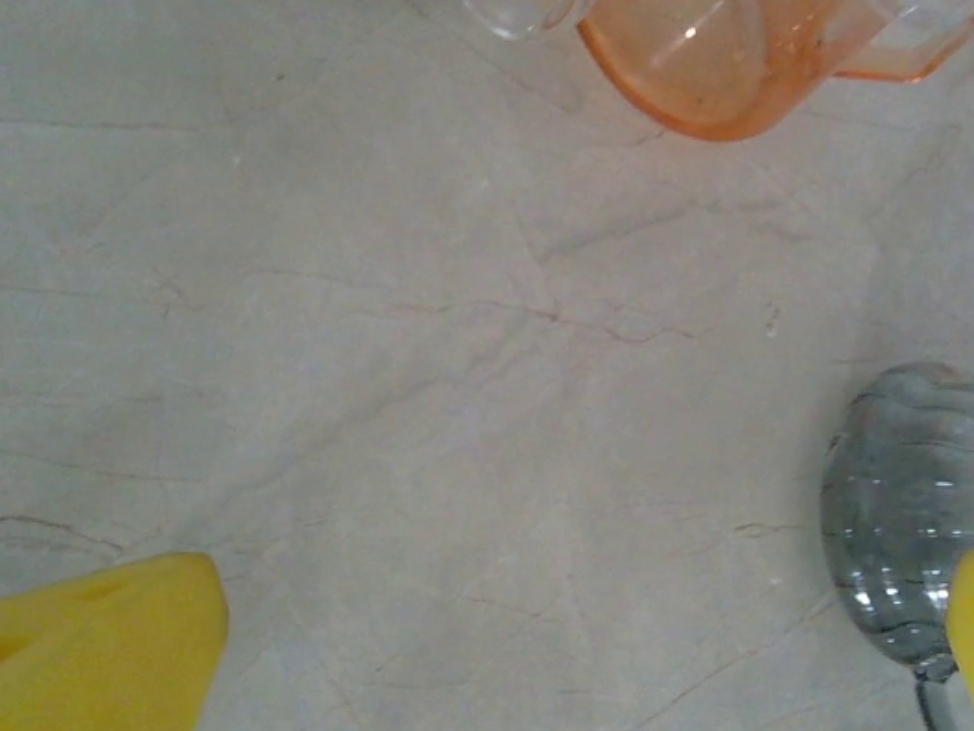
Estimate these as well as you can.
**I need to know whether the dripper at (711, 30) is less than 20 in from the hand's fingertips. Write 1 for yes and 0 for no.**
1

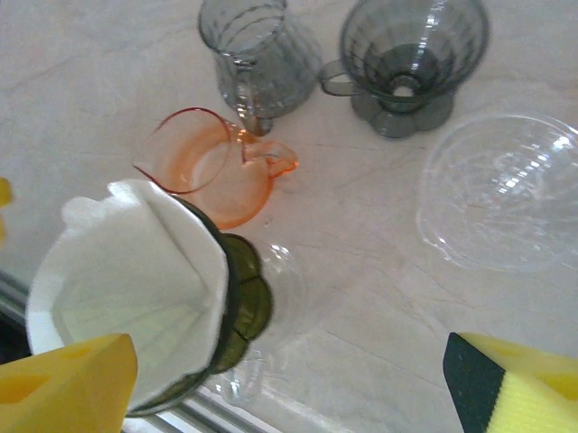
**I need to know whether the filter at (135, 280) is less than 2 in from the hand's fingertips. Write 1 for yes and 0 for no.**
0

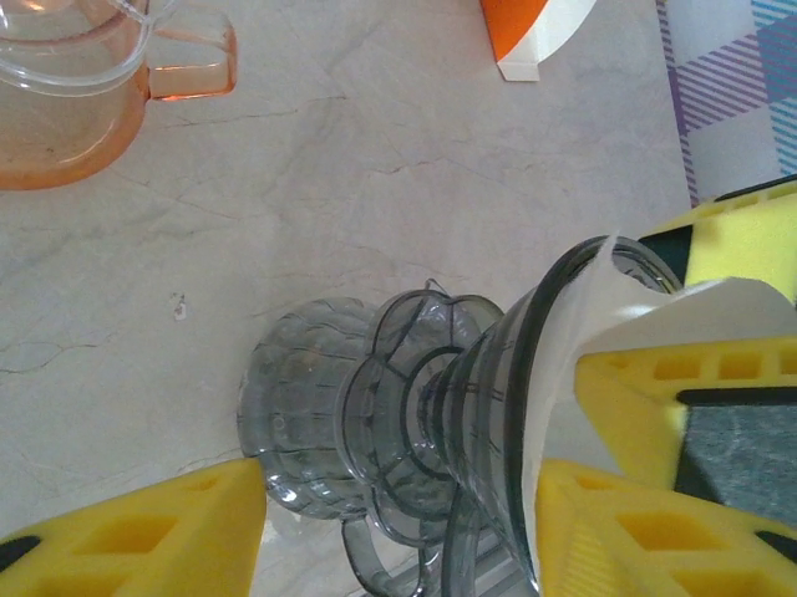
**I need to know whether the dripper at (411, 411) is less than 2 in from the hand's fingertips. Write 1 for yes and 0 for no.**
0

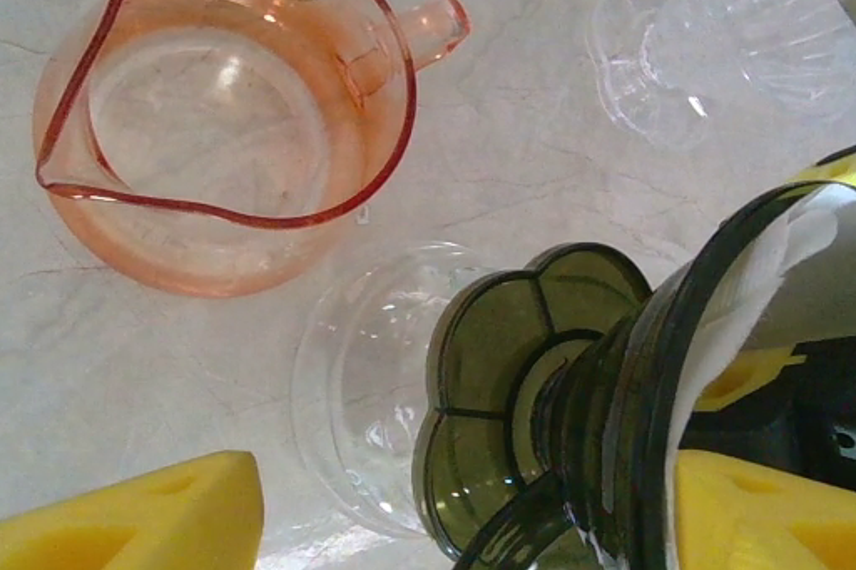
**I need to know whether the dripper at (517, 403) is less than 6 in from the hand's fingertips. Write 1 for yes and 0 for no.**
1

